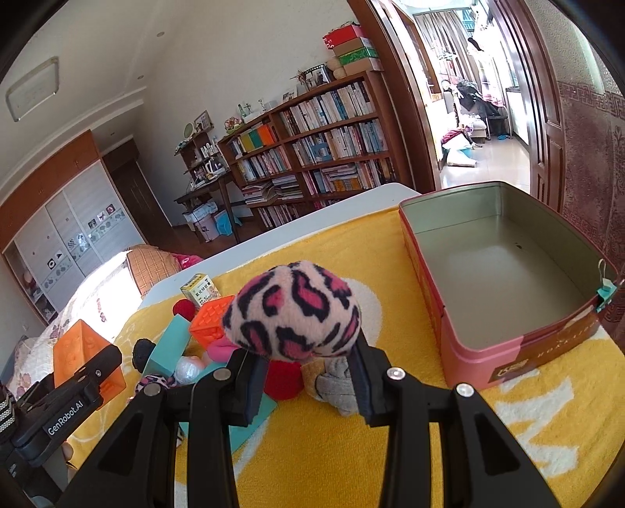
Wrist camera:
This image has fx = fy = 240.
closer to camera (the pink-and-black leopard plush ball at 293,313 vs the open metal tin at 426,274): the pink-and-black leopard plush ball
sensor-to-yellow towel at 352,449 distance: 0.134 metres
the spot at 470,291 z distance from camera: 0.205 metres
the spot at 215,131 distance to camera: 2.247 metres
